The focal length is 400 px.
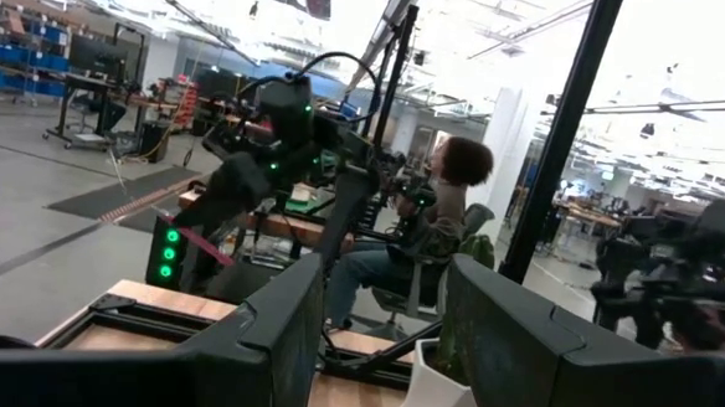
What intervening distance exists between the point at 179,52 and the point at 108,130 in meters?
1.55

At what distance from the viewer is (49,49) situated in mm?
5619

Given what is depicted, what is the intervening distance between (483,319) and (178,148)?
22.717ft

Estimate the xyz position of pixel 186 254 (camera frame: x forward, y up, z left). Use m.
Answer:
(2.356, -0.305, 1.040)

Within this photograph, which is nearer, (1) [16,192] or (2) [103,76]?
(1) [16,192]

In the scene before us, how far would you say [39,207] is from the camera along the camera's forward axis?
3.44 m

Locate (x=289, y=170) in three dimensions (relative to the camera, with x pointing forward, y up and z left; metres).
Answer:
(0.524, 0.043, 0.095)

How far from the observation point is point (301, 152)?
519mm

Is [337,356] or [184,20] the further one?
[184,20]

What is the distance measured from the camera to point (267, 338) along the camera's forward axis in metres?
0.06

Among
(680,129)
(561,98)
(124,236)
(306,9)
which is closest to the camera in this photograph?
(561,98)

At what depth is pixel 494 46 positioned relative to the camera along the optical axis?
16.029ft

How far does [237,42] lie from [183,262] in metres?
4.35

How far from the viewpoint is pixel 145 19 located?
5758 mm

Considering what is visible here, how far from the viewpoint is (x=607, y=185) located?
5079 millimetres

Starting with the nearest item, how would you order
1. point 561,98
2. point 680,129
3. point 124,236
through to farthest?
point 561,98
point 124,236
point 680,129

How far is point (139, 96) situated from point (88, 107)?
0.82 m

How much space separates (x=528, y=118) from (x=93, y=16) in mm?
6126

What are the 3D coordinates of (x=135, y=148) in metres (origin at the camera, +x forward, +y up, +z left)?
(5.780, 0.804, 3.303)

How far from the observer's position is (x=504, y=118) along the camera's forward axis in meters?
4.73

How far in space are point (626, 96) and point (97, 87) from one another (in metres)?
7.05

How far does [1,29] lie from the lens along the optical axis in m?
5.36

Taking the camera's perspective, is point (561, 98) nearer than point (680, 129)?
Yes
